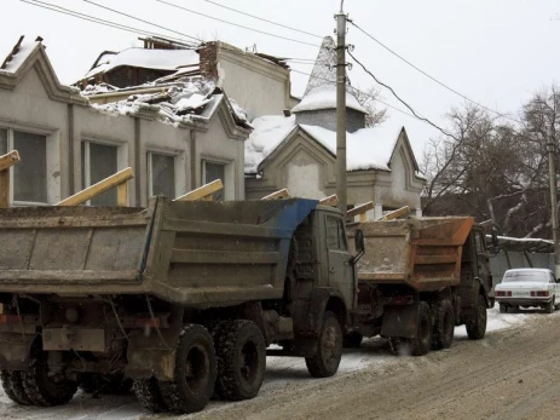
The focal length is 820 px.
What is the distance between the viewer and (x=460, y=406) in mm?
9539

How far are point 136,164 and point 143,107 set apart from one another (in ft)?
4.40

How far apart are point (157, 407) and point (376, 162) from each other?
19362 mm

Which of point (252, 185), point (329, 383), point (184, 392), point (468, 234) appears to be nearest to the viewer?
point (184, 392)

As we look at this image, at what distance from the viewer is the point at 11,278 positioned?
28.6ft

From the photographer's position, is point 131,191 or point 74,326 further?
point 131,191

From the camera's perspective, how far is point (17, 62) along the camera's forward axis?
52.9ft

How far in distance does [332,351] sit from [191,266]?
156 inches

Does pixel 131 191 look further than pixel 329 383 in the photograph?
Yes

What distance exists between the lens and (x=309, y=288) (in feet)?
38.8

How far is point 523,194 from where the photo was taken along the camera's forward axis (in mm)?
54835

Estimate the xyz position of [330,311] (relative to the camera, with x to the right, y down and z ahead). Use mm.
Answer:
(763, 1528, 12334)

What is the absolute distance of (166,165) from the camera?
810 inches

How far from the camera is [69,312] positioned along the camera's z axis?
8.98 meters

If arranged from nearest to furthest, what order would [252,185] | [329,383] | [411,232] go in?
[329,383]
[411,232]
[252,185]

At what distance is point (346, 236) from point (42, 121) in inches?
283

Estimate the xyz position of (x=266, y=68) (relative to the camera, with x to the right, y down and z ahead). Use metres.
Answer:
(-0.54, -5.70, 32.94)

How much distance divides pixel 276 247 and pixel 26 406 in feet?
11.9

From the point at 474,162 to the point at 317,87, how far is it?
79.5 feet

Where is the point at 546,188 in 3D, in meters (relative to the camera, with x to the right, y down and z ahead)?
(17.15, -1.40, 53.40)

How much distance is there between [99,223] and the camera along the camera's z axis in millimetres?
8583

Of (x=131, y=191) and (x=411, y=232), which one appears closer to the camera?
(x=411, y=232)

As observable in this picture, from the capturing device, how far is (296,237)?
39.0 feet
